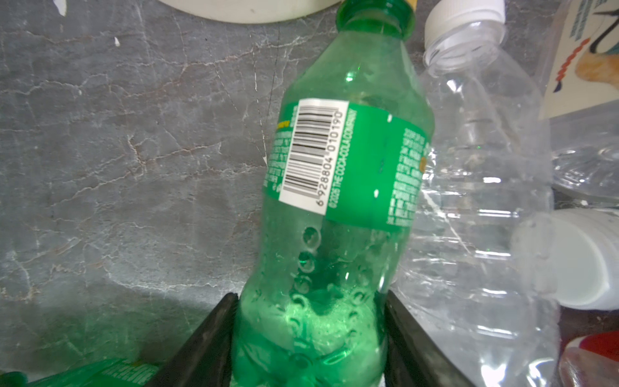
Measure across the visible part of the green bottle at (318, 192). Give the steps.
Real size ≈ 5.0 cm
Opposite edges: (264, 181), (413, 212)
Size in the image = √((413 − 264)² + (212 − 181)²) = 152 px
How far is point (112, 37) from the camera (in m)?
0.118
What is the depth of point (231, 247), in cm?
12.2
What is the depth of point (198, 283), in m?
0.122
